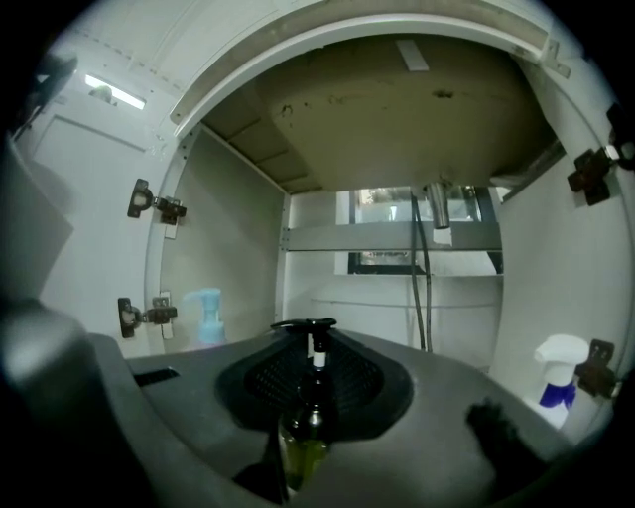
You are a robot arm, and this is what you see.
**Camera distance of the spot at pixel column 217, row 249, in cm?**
about 30.3 cm

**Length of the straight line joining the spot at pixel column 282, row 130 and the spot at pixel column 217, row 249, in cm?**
about 27.8 cm

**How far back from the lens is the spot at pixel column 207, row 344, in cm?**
about 11.3 cm

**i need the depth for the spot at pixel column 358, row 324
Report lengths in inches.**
about 18.1 in

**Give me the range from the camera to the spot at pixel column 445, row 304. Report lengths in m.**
about 0.364 m

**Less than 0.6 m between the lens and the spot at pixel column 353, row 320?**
yep

